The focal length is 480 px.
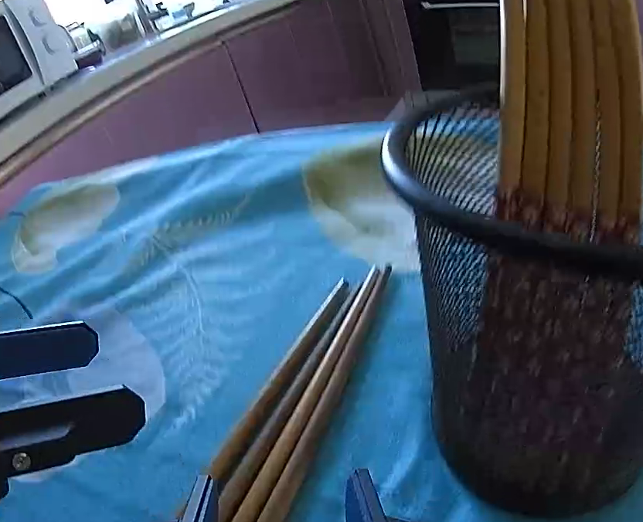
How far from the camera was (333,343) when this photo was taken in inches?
7.18

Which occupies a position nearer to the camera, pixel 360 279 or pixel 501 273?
pixel 501 273

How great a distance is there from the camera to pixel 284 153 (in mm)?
321

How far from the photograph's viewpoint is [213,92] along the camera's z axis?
1.033m

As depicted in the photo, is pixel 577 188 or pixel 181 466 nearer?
pixel 577 188

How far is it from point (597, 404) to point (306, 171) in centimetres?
23.6

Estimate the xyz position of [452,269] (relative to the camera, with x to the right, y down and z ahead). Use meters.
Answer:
(0.026, 0.001, 0.094)

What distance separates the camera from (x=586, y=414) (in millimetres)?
89

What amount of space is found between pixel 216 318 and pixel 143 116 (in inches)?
29.78

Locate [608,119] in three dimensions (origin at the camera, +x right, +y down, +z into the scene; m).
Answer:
(0.075, -0.042, 0.106)

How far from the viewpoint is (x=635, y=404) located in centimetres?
8.5

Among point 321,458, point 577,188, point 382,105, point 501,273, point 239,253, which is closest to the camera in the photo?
point 501,273

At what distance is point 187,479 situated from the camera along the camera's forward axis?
0.150 m

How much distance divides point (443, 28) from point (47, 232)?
2.200 metres

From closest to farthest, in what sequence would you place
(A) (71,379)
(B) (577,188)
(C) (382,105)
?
(B) (577,188), (A) (71,379), (C) (382,105)

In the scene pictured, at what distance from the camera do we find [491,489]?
0.392ft

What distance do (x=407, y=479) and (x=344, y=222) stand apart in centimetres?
15.2

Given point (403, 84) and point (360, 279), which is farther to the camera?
point (403, 84)

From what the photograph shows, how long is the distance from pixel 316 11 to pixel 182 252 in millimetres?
1519

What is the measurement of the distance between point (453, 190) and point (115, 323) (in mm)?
190

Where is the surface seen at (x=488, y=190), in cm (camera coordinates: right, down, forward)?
(4.7, -2.2, 13.0)

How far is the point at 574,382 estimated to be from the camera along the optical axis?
0.085m

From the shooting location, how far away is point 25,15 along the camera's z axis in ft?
2.447
